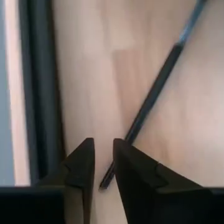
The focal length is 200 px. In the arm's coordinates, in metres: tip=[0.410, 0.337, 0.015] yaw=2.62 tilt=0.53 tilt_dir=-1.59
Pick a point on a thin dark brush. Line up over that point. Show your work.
Thin dark brush: at (153, 93)
Where the gripper would land: (110, 146)
Error right in the image ≈ 0.027 m
Error up in the image ≈ 0.033 m
Image right, in the arm's axes = (cos(yaw), sin(yaw)) = (cos(2.62), sin(2.62)) = (-0.867, 0.498)
Image up, in the arm's axes = (-sin(yaw), cos(yaw)) = (-0.498, -0.867)
Move = error right × image right + error up × image up = 0.027 × (-0.867, 0.498) + 0.033 × (-0.498, -0.867) = (-0.040, -0.015) m
Target = tip + move = (0.410, 0.337) + (-0.040, -0.015) = (0.370, 0.322) m
Distance to move = √((-0.040)² + (-0.015)²) = 0.043 m
Lined up already (within 0.02 m)? 0.043 ≥ 0.02, so no
